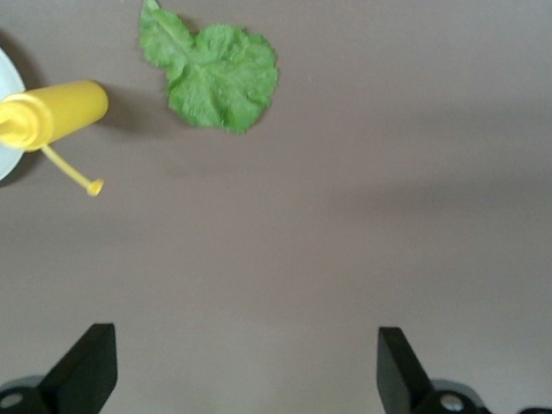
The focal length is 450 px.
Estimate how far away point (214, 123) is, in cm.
49.6
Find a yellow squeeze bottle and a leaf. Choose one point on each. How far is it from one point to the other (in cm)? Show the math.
Yellow squeeze bottle: pixel (31, 119), depth ≈ 35.4 cm
Leaf: pixel (222, 73), depth ≈ 48.0 cm
Gap in the image plane ≈ 15.0 cm
Depth gap = 48.0 − 35.4 = 12.6 cm
Distance = √(gap in the image plane² + depth gap²) = √(15.0² + 12.6²) = 19.6 cm
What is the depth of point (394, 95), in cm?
49.9
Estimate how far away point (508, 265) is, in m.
0.566
